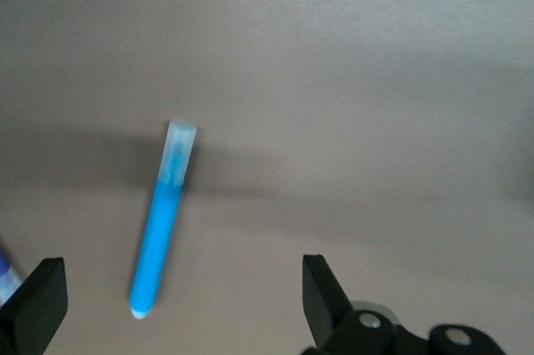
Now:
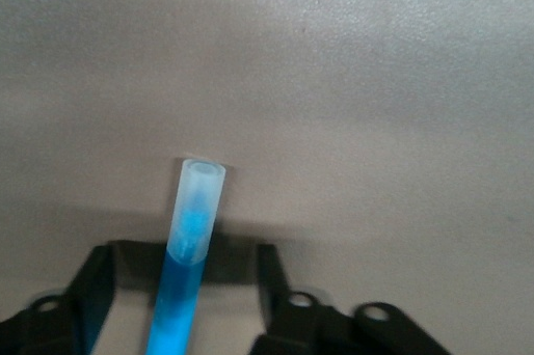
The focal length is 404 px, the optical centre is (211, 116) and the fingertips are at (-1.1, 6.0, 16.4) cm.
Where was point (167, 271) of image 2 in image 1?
[158, 190]
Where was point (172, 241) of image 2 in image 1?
[161, 173]
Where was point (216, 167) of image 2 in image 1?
[190, 127]
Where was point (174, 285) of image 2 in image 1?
[162, 198]
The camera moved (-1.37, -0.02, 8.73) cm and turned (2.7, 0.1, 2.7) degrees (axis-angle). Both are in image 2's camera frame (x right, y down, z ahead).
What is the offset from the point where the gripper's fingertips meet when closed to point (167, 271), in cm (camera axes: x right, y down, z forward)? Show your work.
Same point in image 1: (158, 190)
Lens distortion: small
Without the rotation = (158, 190) rotated by (-2.7, -0.1, -2.7) degrees = (161, 212)
Shift in y = 212 - 271 = -59 px
Pixels from centre = 212 - 116 = 96 px
Depth = (focal length * move down - pixels from centre * move ahead) / shift = (404 * (-0.02) - 96 * 8.73) / (-59) = (-8.08 - 838.08) / (-59) = -846.16 / (-59) = 14.3 cm
Right of the camera = (x - centre x) * depth / focal length = (167 - 211) * 14.3 / 404 = -1.6 cm
Down from the camera = (y - centre y) * depth / focal length = (271 - 116) * 14.3 / 404 = 5.5 cm
From the fingertips = (right, down, depth) - fingertips = (-1.6, 5.5, 14.3) - (-1.1, 6.0, 16.4) = (-0.5, -0.5, -2.1) cm
Would the fingertips close on that exact spot? yes
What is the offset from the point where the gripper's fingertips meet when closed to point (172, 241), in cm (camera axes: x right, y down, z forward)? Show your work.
Same point in image 1: (161, 173)
Lens distortion: small
Without the rotation = (161, 173) rotated by (-2.7, -0.1, -2.7) degrees = (163, 195)
Shift in y = 195 - 241 = -46 px
Pixels from centre = 195 - 116 = 79 px
Depth = (focal length * move down - pixels from centre * move ahead) / shift = (404 * (-0.02) - 79 * 8.73) / (-46) = (-8.08 - 689.67) / (-46) = -697.75 / (-46) = 15.2 cm
Right of the camera = (x - centre x) * depth / focal length = (172 - 211) * 15.2 / 404 = -1.5 cm
Down from the camera = (y - centre y) * depth / focal length = (241 - 116) * 15.2 / 404 = 4.7 cm
From the fingertips = (right, down, depth) - fingertips = (-1.5, 4.7, 15.2) - (-1.1, 6.0, 16.4) = (-0.4, -1.3, -1.2) cm
Would the fingertips close on that exact spot? maybe
